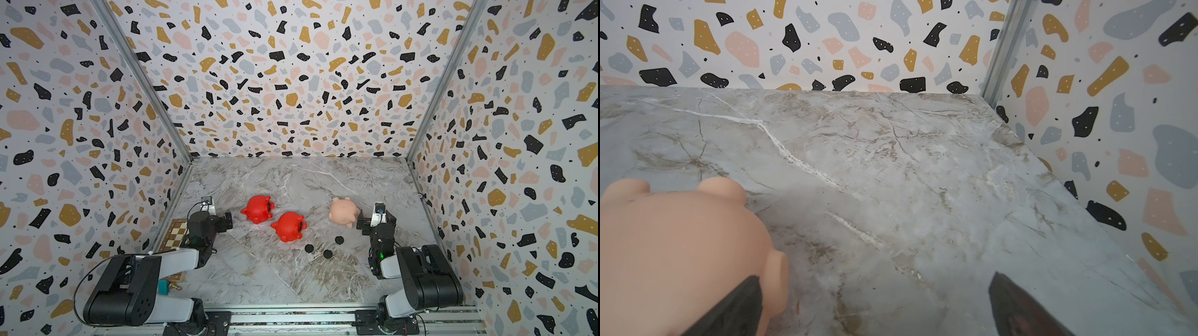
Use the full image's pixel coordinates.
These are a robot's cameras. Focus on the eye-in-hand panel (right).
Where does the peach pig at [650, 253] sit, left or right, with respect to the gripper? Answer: Left
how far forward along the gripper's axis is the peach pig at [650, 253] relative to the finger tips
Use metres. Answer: 0.006 metres
